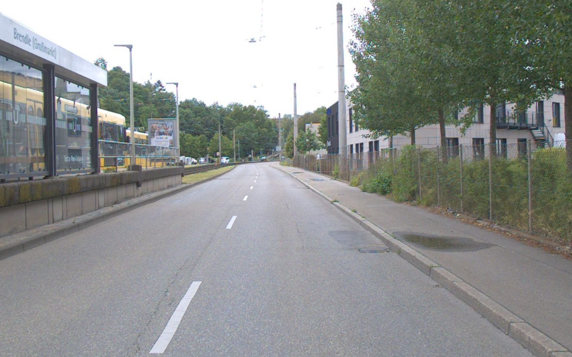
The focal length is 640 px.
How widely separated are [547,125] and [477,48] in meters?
51.6

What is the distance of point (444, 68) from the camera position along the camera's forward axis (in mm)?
13855

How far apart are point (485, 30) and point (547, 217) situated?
6458mm

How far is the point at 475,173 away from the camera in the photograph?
46.5 ft

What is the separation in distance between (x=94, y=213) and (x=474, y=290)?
37.5 ft

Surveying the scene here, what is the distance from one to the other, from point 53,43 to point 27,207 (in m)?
3.45

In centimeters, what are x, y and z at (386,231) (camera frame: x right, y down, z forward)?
(197, 99, 1257)

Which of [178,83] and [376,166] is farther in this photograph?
[178,83]

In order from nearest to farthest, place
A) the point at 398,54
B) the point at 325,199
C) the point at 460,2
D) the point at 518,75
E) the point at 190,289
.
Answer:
the point at 190,289 → the point at 518,75 → the point at 460,2 → the point at 398,54 → the point at 325,199

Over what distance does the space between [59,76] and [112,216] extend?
364cm

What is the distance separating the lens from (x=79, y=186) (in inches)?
585

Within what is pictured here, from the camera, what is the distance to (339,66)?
46.6 meters

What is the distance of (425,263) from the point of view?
356 inches

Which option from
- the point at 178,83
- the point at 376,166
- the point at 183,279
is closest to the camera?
the point at 183,279

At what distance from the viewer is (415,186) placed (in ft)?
64.8

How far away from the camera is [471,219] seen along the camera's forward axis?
13905 mm

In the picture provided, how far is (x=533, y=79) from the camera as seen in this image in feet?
39.7

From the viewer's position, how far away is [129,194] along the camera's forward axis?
67.5 ft

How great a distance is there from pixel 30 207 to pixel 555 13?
956 cm

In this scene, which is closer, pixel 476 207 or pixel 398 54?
pixel 476 207

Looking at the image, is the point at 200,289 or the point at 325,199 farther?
the point at 325,199

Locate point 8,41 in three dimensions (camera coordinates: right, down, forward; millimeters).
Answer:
(-4781, -2258, 10993)

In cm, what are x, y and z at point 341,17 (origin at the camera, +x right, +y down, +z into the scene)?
(402, -1120, 4650)
